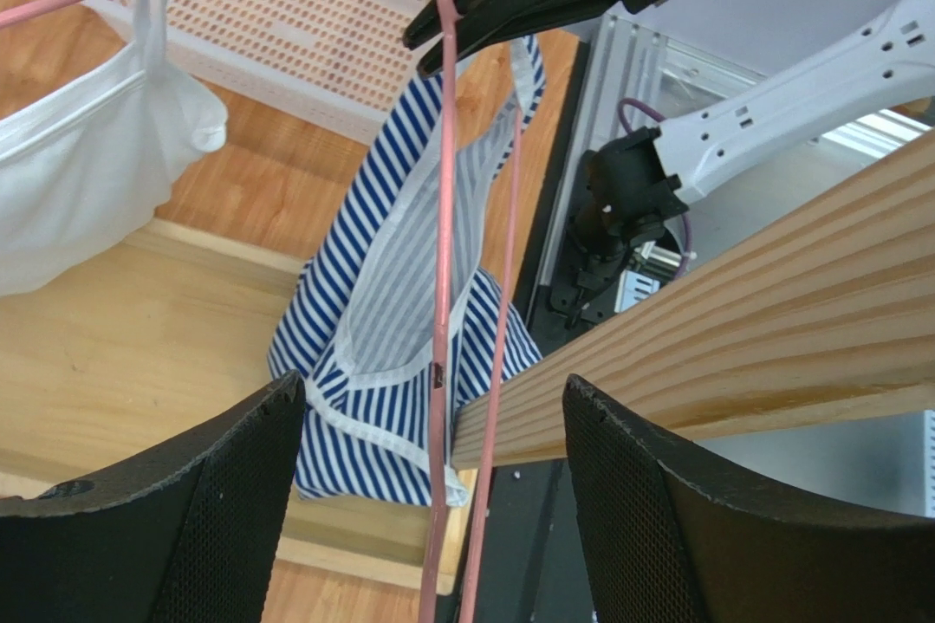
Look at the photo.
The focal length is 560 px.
**Which side of the wooden rod at [818, 329] do I nudge, right or left, so it ends up closer to the middle of the image?**
Right.

**If the wooden rod at [818, 329] were pushed sideways toward the image's nearest edge, would it go left or right?**
Right.

**Which way should I slide the crop box to centre the white garment at [29, 197], left or right?**
Left.

